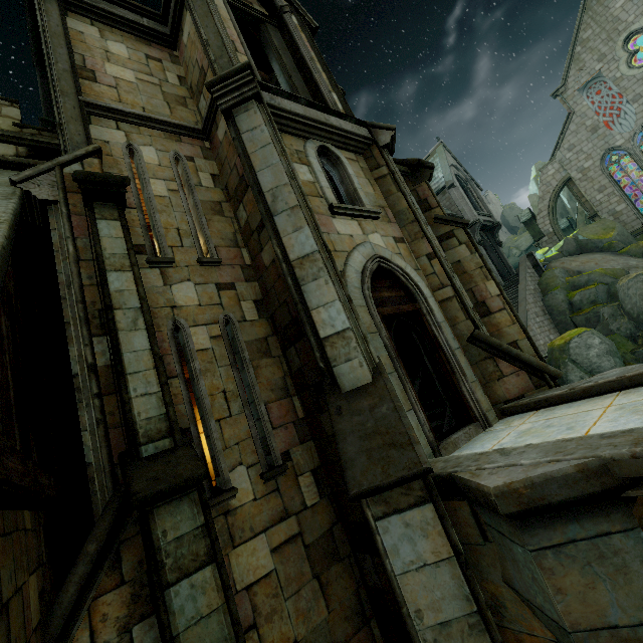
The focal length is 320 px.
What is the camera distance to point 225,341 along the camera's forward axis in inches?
242

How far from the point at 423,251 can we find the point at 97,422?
7.08m

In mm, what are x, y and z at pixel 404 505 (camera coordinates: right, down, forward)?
(951, 2115, 3688)

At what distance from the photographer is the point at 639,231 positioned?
2552 cm

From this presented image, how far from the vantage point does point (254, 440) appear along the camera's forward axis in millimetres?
5613

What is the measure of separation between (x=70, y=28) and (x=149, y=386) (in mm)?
9073

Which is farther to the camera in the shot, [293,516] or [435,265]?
[435,265]

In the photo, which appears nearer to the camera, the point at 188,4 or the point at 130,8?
the point at 188,4

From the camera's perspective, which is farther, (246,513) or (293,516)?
(293,516)

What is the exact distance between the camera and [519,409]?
20.8 ft

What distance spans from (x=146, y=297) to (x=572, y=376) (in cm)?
1795

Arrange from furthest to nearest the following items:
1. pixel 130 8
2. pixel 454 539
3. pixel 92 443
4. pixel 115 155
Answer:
pixel 130 8
pixel 115 155
pixel 92 443
pixel 454 539

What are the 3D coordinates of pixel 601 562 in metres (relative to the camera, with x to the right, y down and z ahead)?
(2.28, 1.96, 2.62)

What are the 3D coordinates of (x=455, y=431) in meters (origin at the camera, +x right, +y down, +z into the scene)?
(2.50, 2.05, 5.99)

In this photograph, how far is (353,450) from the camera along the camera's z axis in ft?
12.8

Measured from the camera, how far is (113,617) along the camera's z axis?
363 centimetres

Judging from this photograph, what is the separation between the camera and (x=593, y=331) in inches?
606

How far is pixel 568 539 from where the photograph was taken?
2.71 m

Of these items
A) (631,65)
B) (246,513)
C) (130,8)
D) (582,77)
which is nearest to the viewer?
(246,513)

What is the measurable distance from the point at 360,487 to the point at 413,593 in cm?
125

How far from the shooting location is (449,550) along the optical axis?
3514 mm

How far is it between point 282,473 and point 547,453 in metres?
4.02

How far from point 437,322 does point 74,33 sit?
35.3 feet
